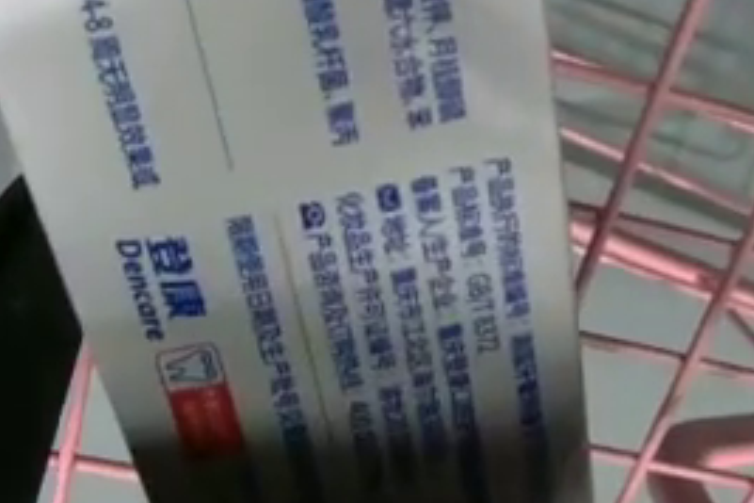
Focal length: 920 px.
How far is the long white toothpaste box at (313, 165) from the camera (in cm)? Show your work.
Real span: about 4.2 cm
Endpoints: (32, 196), (557, 140)
Span in the image = sqrt((557 - 32)^2 + (196 - 140)^2) = 528 px
Distance = focal length * real span / span in the image = 920 * 4.2 / 528 = 7.3 cm
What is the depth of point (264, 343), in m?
0.080
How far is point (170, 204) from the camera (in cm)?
7.4
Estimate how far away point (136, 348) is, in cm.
7.9
